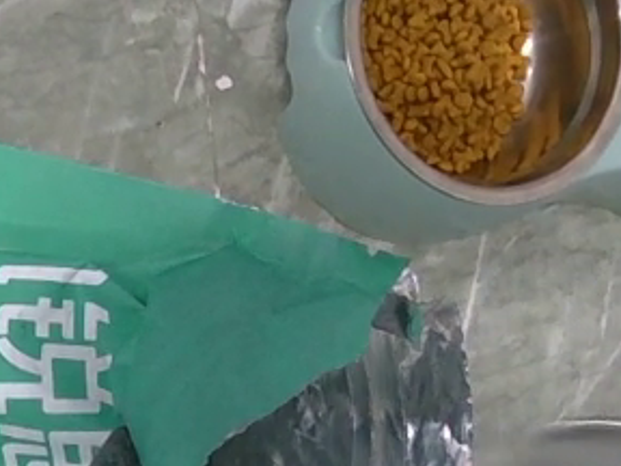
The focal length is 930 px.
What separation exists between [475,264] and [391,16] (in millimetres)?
122

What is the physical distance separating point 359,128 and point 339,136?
0.01 meters

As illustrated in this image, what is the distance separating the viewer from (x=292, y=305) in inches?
6.56

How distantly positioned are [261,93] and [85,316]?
0.789 ft

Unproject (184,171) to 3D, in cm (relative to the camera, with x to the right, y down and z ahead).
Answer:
(-5.4, -2.5, 39.5)

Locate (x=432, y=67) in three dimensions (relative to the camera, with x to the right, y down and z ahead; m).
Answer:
(0.048, -0.066, 0.397)

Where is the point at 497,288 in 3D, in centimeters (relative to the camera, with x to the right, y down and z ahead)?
(8.7, 2.7, 45.4)

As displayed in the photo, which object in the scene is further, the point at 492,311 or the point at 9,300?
the point at 492,311

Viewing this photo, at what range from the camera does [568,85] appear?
1.414ft

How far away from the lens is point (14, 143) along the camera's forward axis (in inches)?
14.44

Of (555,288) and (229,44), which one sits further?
(555,288)

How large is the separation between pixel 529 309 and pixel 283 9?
0.18 metres

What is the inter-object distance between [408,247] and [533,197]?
0.06 meters

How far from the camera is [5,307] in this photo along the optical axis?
0.19 m

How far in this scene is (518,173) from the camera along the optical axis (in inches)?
16.33

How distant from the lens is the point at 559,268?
46.8 cm

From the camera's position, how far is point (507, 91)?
43.3cm

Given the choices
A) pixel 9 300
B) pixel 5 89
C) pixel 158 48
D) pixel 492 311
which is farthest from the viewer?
pixel 492 311

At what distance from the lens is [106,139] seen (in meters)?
0.38

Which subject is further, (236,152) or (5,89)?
(236,152)

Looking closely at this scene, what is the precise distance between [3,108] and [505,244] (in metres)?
0.24

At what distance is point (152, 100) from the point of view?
39.1cm

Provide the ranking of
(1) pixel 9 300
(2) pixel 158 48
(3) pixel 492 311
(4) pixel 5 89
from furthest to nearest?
(3) pixel 492 311 → (2) pixel 158 48 → (4) pixel 5 89 → (1) pixel 9 300
